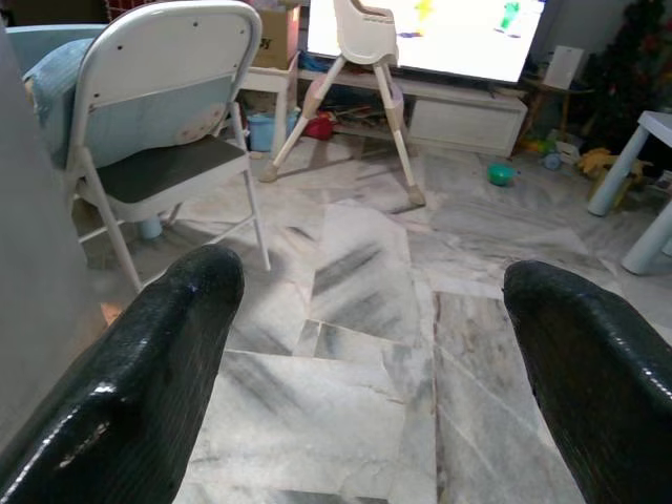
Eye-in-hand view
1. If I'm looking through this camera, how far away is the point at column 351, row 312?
Approximately 119.7 centimetres.
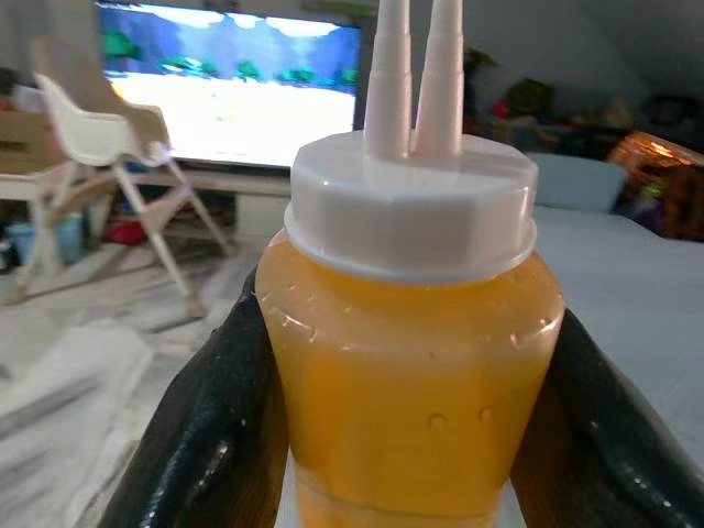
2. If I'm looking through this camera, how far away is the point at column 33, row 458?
Approximately 99.6 centimetres.
